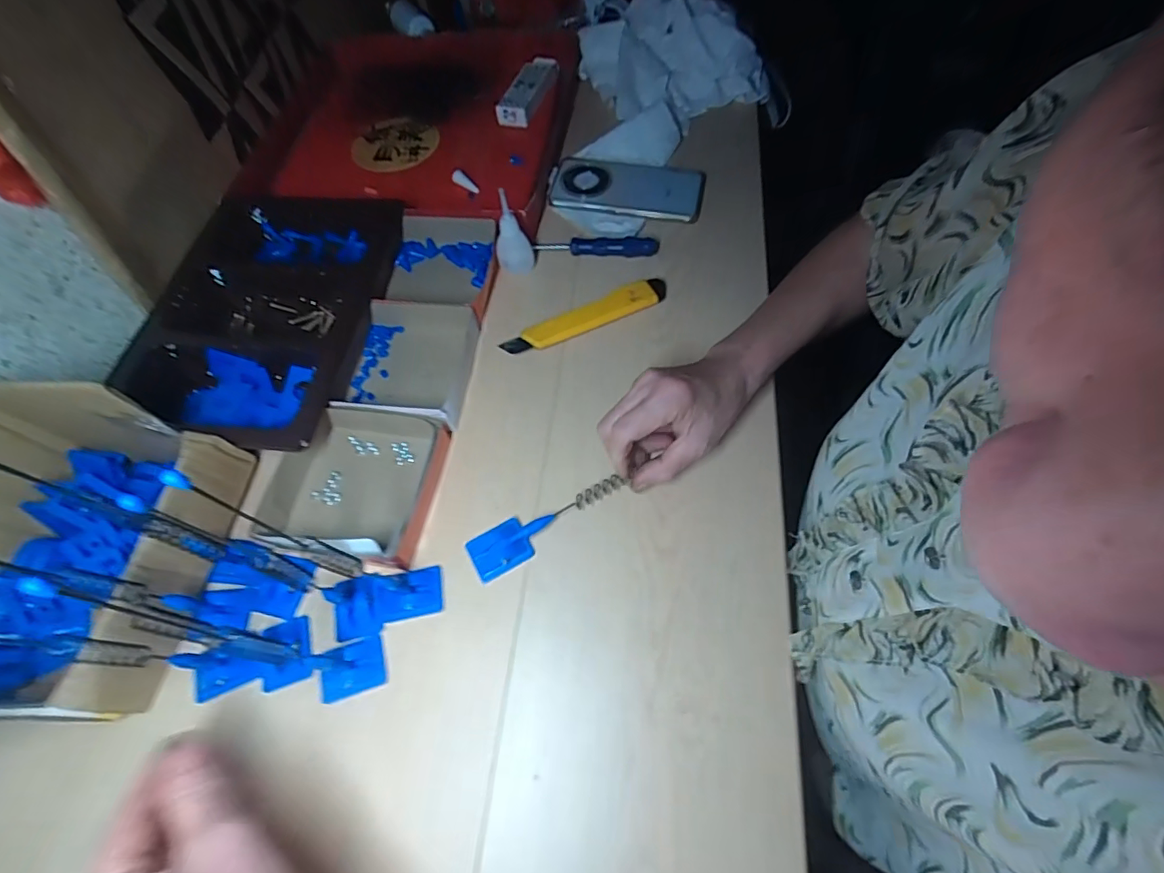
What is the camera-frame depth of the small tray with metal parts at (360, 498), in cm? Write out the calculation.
Opposite edges: (260, 457), (430, 507)
Real span across the line of sight ~ 14.5 cm
Apparent span = sqrt((430 - 260)**2 + (507 - 457)**2) = 177 px
Focal length ~ 520 px
Distance from the camera = focal length * real span / apparent span = 520 * 14.5 / 177 = 42.6 cm
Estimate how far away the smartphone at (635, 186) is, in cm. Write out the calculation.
Opposite edges: (551, 184), (702, 197)
Real span across the line of sight ~ 17.3 cm
Apparent span = sqrt((702 - 551)**2 + (197 - 184)**2) = 152 px
Distance from the camera = focal length * real span / apparent span = 520 * 17.3 / 152 = 59.2 cm
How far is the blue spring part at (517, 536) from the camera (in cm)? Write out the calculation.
Opposite edges: (473, 566), (626, 481)
Real span across the line of sight ~ 13.6 cm
Apparent span = sqrt((626 - 473)**2 + (566 - 481)**2) = 175 px
Distance from the camera = focal length * real span / apparent span = 520 * 13.6 / 175 = 40.4 cm
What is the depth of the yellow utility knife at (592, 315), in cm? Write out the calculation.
Opposite edges: (503, 351), (665, 283)
Real span across the line of sight ~ 17.1 cm
Apparent span = sqrt((665 - 503)**2 + (351 - 283)**2) = 176 px
Distance from the camera = focal length * real span / apparent span = 520 * 17.1 / 176 = 50.5 cm
